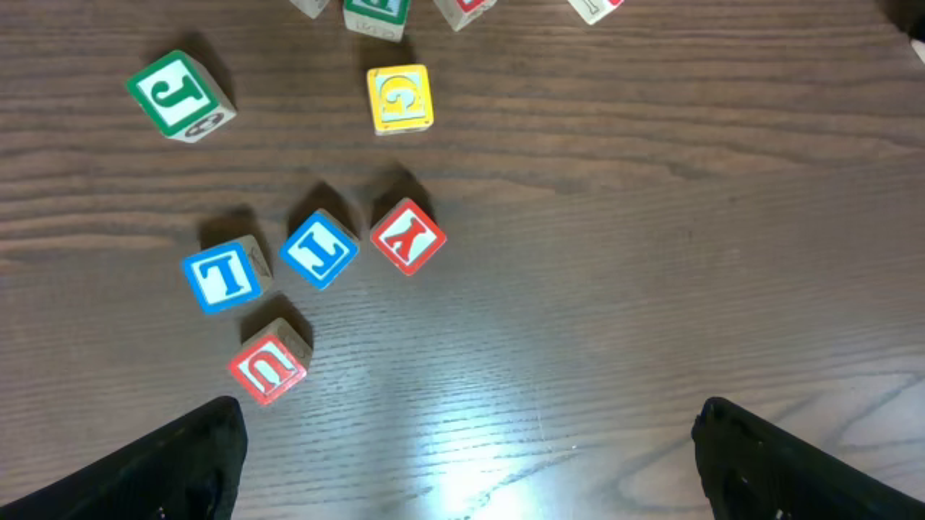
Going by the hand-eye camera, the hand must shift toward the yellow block up.
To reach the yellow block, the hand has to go left.
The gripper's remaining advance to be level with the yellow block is 7.0 inches.
